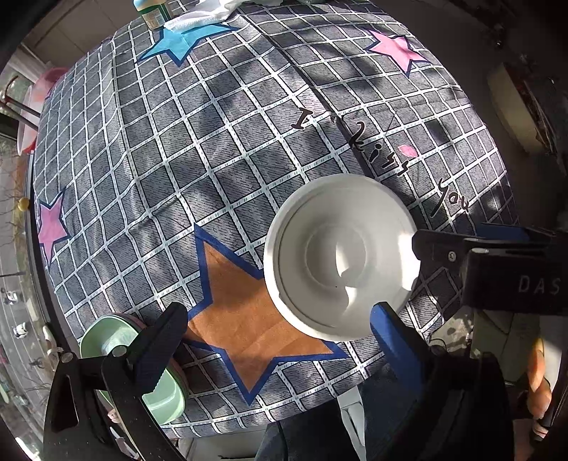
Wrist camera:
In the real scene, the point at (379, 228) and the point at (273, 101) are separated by 185 mm, point to point.
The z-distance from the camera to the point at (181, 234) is 217 mm.
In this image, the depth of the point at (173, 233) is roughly 217 mm.
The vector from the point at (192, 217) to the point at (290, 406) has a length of 256 mm.
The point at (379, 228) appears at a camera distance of 196 mm.
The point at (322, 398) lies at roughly 220 mm from the camera.
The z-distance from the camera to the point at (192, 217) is 216 mm.
